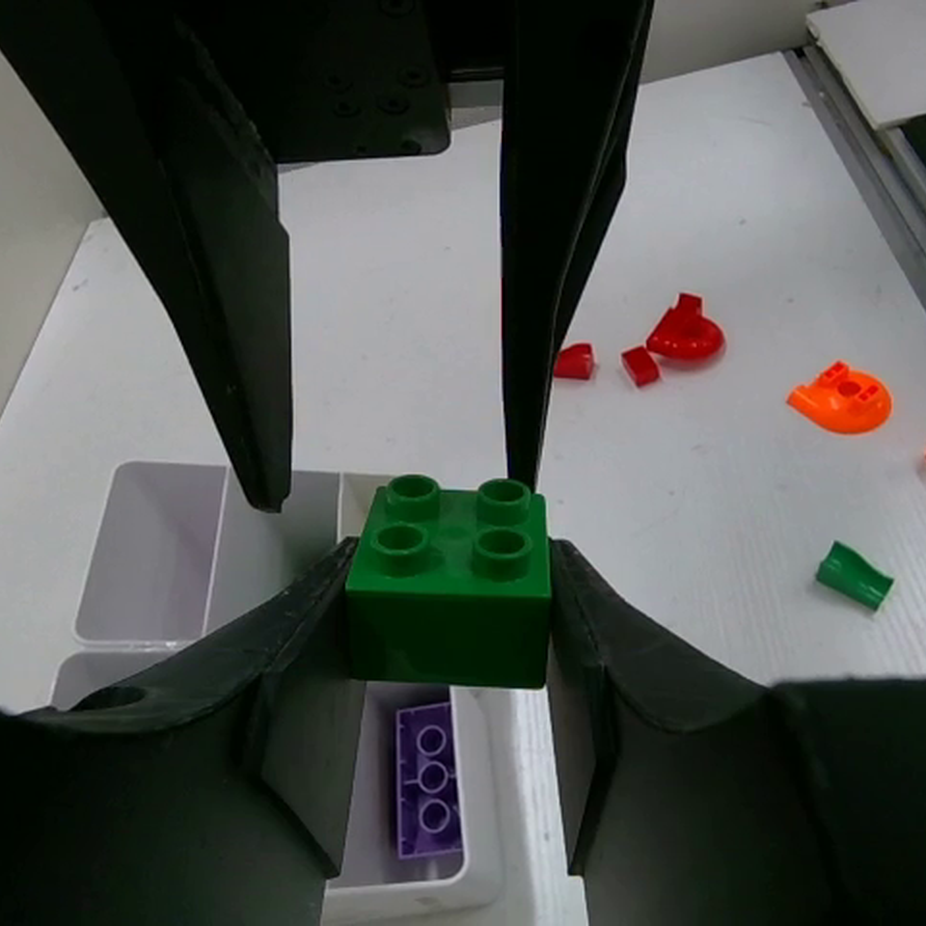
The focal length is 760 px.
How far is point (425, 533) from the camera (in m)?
0.120
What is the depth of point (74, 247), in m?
0.751
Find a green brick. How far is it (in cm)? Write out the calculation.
Location: (448, 579)
Edges: (350, 575), (549, 586)
Size in the image = √((549 − 350)² + (586 − 575)²) = 199 px
Physical size ≈ 3.1 cm
Distance = focal length × physical size ÷ size in the image = 760 × 3.1 ÷ 199 = 11.8 cm
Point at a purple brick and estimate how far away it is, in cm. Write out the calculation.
Location: (427, 786)
Edges: (419, 709), (430, 855)
Size in the image = √((430 − 419)² + (855 − 709)²) = 146 px
Physical size ≈ 6.1 cm
Distance = focal length × physical size ÷ size in the image = 760 × 6.1 ÷ 146 = 31.8 cm
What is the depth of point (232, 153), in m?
0.131
